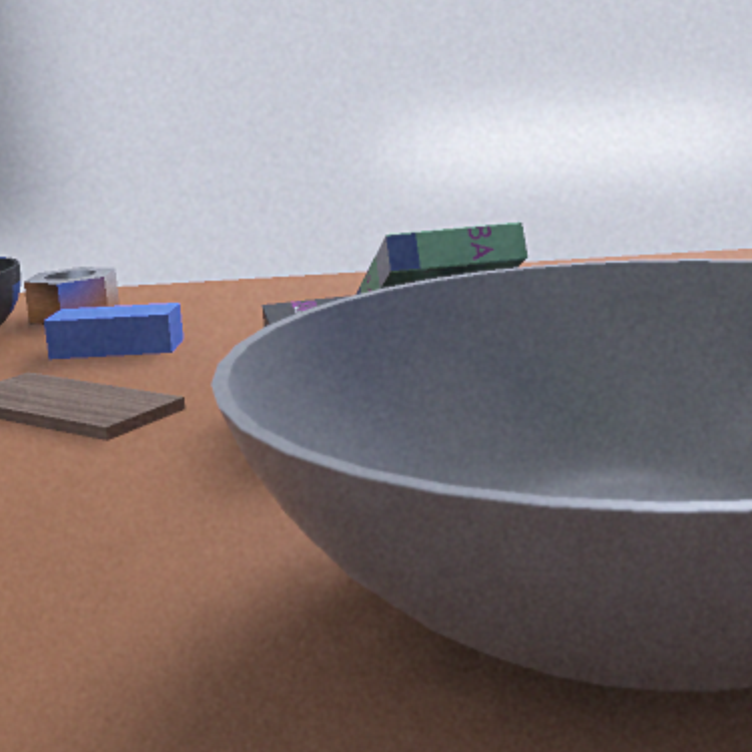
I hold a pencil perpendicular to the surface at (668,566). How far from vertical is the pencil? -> 70 degrees
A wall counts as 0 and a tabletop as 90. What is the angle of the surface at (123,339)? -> 0 degrees
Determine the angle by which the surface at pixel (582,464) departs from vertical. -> 54 degrees
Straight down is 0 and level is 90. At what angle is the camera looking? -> 74 degrees
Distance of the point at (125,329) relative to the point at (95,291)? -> 3.1 inches
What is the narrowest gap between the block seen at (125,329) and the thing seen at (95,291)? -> 1.7 inches
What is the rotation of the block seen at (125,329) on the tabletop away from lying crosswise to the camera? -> 3 degrees
